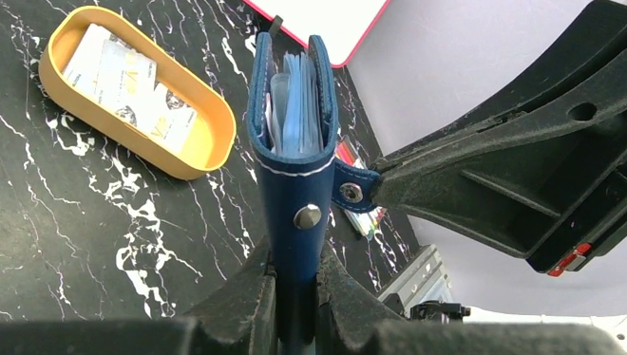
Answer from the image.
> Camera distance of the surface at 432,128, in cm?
75.7 centimeters
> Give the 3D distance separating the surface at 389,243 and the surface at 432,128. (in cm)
22.4 centimeters
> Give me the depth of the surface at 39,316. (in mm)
307 millimeters
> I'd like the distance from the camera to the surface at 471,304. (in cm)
80.8 centimeters
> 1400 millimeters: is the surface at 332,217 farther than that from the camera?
No
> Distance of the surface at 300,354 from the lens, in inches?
5.2 inches
